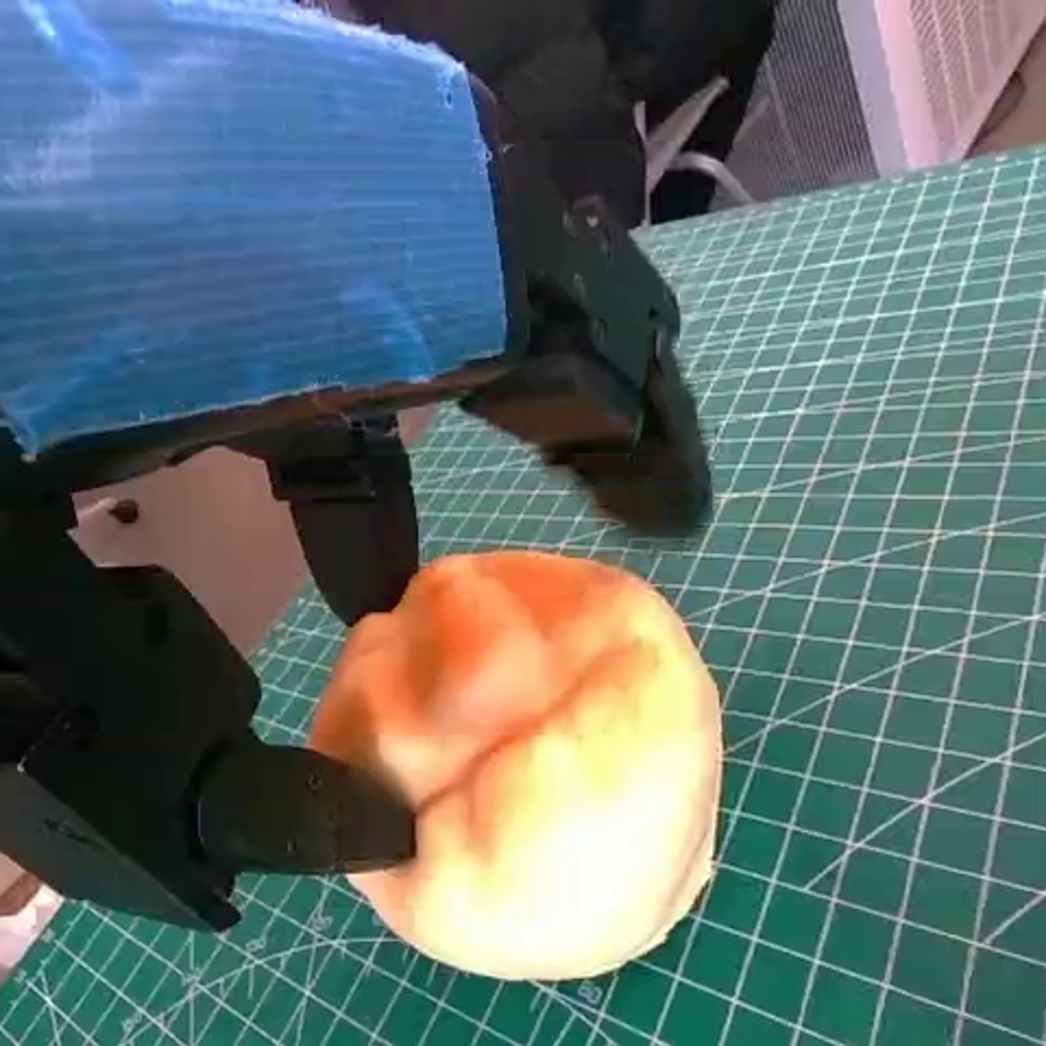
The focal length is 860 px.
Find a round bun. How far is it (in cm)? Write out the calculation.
Position in the image: (534, 696)
Endpoints: (515, 552), (515, 979)
Size in pixels = 979 - 552 = 427 px
Real size ≈ 6.6 cm
Distance from the camera = focal length × real size / size in pixels = 860 × 6.6 / 427 = 13.3 cm
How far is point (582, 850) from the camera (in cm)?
12.0
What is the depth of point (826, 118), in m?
1.374
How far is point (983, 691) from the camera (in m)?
0.143
